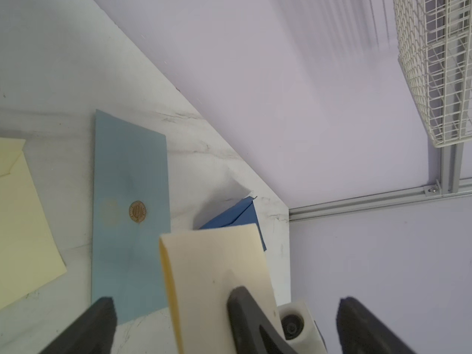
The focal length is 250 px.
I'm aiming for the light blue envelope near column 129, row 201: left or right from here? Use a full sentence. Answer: To grasp the light blue envelope near column 129, row 201, the jaws have to slide left.
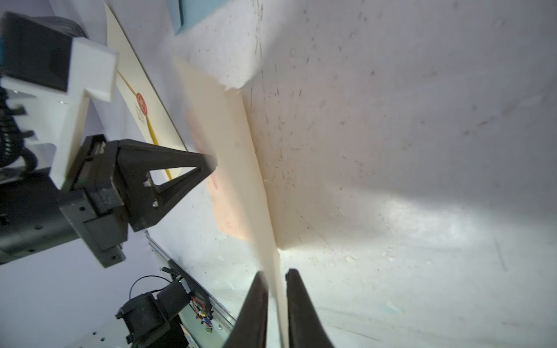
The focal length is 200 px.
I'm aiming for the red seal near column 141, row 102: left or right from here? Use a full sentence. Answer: To grasp the red seal near column 141, row 102, the jaws have to slide left.
